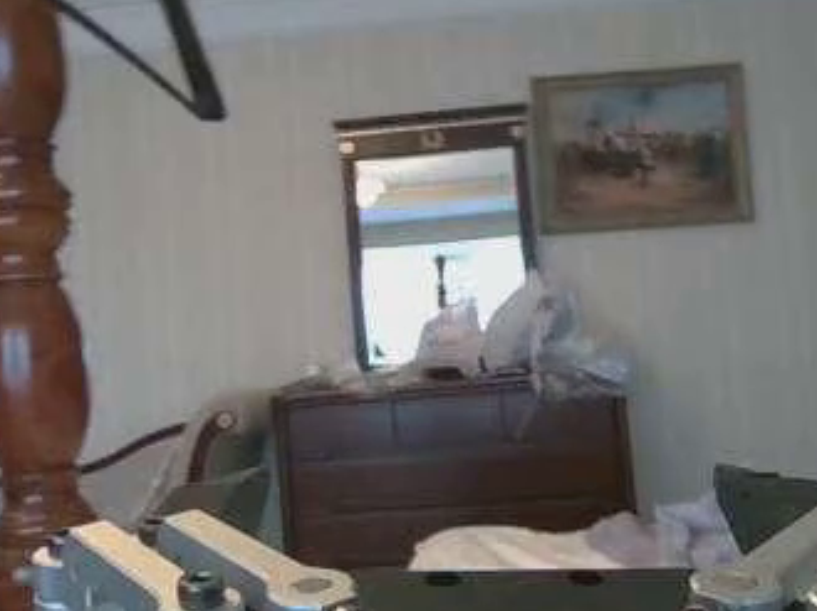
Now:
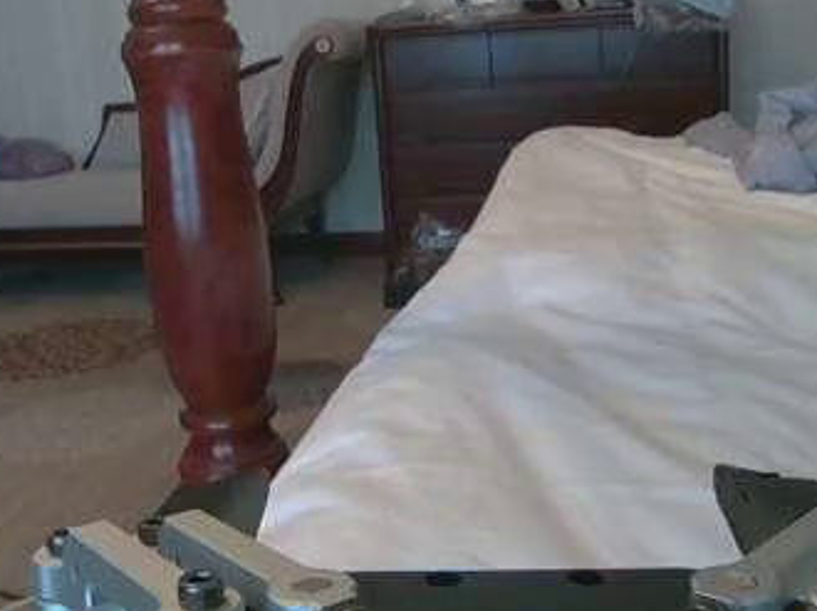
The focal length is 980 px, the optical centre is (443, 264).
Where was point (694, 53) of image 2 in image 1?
[593, 417]
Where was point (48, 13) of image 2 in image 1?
out of view
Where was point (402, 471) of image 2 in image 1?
out of view
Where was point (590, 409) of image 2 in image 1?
out of view
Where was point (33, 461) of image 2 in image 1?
out of view
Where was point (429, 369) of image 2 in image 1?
out of view
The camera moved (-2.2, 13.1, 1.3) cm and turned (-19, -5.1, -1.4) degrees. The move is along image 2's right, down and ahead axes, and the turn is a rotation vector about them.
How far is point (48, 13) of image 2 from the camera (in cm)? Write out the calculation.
Same point in image 1: out of view, so can't triangulate
Estimated depth ≈ 381.9 cm
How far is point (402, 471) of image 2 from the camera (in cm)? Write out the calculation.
Same point in image 1: out of view, so can't triangulate
Estimated depth ≈ 43.0 cm
